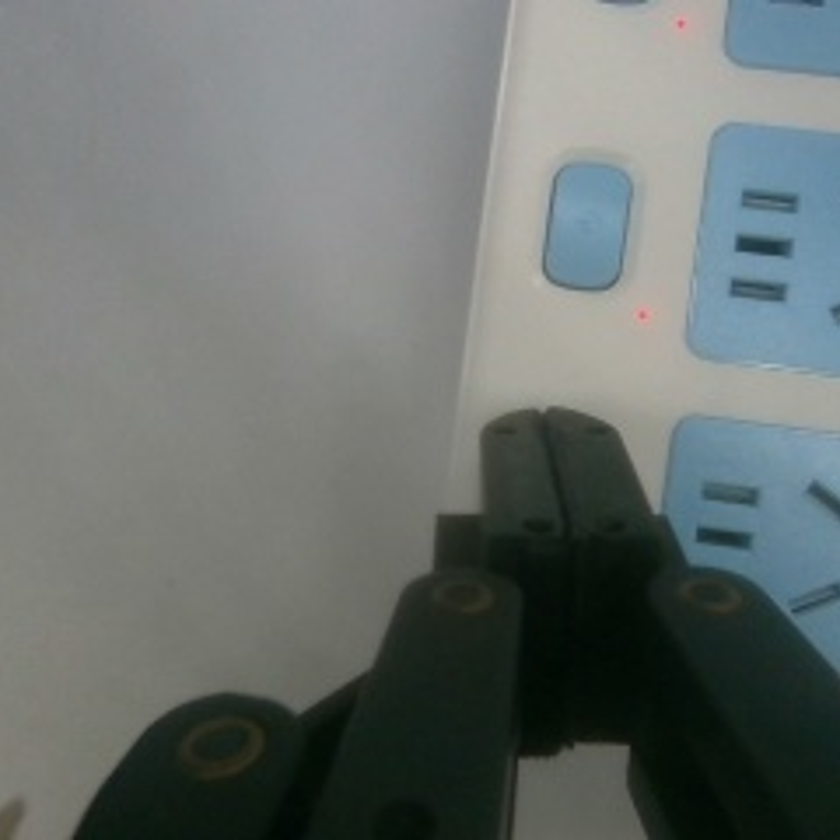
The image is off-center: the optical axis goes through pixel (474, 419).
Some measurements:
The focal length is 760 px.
Relative to the camera, what is the 3D location of the blue switch? Give three values in inches along the axes x forward, y left, z up.

[4.4, -0.7, 1.1]

Estimate where the small red light is relative to the camera in 3D, returning x, y, z in inches with axes x forward, y left, z up.

[4.4, -1.0, 0.6]

